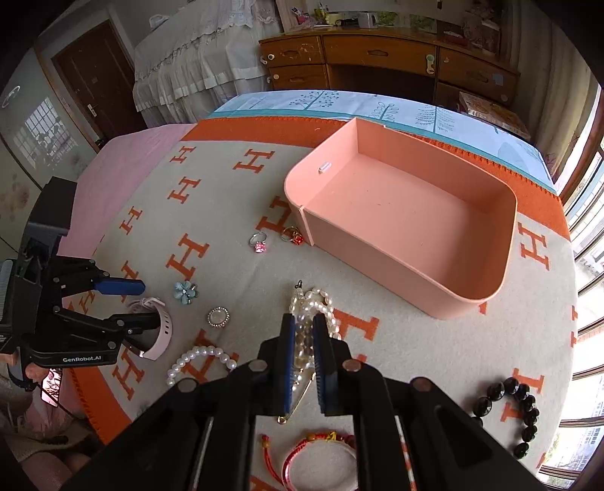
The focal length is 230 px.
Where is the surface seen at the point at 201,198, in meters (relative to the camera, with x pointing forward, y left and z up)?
(0.261, 0.126, 0.077)

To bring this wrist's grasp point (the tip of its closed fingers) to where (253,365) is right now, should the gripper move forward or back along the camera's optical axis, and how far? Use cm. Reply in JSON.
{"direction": "back", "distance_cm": 5.3}

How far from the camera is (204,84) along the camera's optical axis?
996 millimetres

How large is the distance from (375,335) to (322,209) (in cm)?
11.9

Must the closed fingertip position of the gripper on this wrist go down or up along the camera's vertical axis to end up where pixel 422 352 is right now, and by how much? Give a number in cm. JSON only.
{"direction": "down", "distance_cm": 2.8}

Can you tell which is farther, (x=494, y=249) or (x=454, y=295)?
(x=494, y=249)

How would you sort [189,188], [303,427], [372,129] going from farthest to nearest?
1. [189,188]
2. [372,129]
3. [303,427]

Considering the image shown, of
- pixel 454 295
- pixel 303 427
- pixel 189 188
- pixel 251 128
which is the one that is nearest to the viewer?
pixel 454 295

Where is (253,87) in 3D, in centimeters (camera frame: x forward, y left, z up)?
(100.5, 27.8, 96.5)

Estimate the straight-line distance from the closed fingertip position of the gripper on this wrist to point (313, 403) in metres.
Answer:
0.063

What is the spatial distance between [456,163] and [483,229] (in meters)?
0.064

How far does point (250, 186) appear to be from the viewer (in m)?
0.250

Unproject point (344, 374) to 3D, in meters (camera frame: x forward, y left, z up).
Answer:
(0.072, -0.014, -0.040)

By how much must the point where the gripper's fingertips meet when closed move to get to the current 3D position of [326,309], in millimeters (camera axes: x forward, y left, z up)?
(34, -16, 1)

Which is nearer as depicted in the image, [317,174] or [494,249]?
[494,249]

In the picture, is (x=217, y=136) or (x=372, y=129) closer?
(x=372, y=129)

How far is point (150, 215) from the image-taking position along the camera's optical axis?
27.5cm

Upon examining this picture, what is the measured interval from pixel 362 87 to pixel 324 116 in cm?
94.6

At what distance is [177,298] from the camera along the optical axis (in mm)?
183

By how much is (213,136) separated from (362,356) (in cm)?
39.4

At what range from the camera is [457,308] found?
11.8 centimetres

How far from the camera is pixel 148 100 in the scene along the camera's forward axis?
1314mm

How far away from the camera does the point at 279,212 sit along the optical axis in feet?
0.727

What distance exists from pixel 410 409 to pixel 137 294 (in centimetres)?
26.6

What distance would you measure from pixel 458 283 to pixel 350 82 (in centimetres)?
120.3

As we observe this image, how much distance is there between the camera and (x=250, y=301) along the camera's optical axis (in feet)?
0.600

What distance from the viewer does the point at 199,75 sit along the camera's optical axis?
0.949 meters
